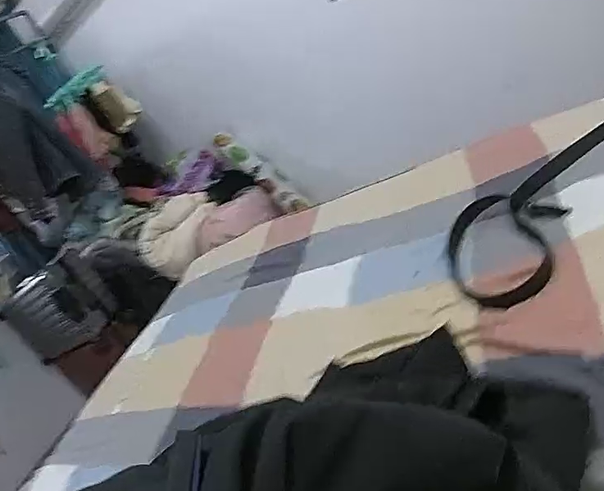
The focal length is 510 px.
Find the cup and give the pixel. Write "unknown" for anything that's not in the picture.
unknown
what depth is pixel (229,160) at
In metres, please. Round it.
approx. 2.5 m
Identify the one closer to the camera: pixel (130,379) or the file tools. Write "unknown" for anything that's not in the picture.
unknown
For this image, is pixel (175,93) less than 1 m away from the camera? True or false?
false
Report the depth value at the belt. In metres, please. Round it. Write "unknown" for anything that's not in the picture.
approx. 0.8 m
